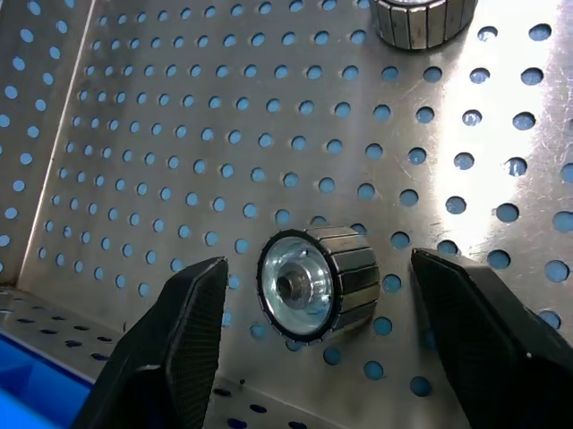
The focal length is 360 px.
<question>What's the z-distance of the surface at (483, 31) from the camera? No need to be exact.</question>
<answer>0.12 m</answer>
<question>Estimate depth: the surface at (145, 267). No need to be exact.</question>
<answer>0.17 m</answer>
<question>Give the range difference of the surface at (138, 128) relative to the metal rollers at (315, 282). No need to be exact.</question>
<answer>0.08 m</answer>
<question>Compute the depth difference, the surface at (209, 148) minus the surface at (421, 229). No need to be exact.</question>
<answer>0.04 m</answer>
